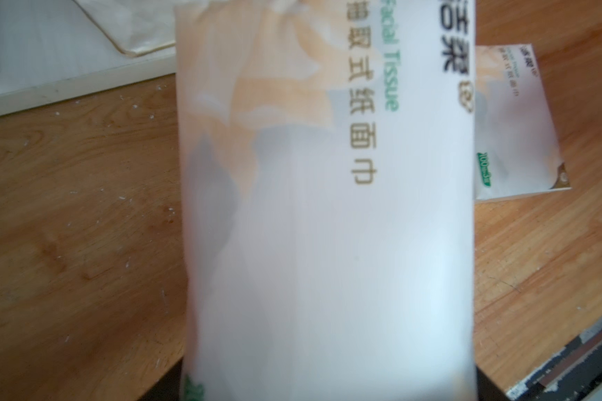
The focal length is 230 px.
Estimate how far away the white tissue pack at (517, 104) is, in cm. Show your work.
True span ≈ 12.9 cm
Edge pixels: (515, 44), (522, 196)
Span in the image = sqrt((522 - 515)^2 + (196 - 44)^2) = 152 px
Distance = focal length * true span / span in the image = 230 * 12.9 / 152 = 19.5 cm
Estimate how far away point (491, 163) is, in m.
0.19
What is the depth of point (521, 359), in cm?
22.1
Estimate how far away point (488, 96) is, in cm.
19.5
